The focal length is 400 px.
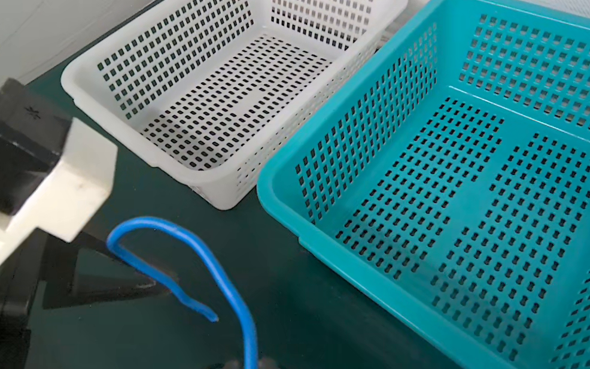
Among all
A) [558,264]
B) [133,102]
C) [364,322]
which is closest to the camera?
[364,322]

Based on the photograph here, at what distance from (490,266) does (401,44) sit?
0.21m

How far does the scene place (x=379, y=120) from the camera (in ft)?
1.43

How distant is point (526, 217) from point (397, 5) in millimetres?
246

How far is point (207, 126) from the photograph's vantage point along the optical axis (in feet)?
1.66

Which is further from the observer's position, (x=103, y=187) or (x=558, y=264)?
(x=558, y=264)

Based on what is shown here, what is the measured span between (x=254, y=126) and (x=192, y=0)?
0.19m

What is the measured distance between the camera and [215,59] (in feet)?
1.89

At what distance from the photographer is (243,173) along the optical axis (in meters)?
0.39

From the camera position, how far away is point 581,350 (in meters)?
0.30

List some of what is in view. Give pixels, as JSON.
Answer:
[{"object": "blue cable", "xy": [227, 286]}]

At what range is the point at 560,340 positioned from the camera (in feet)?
1.11

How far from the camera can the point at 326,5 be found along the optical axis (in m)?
0.55

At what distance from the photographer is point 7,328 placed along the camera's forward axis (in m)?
0.15

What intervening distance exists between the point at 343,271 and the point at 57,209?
0.19m

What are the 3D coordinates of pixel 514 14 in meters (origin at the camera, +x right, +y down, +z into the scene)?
(0.228, -0.169, 0.444)

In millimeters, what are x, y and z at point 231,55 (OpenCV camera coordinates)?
(-97, -183, 587)

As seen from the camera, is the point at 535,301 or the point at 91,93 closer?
the point at 535,301
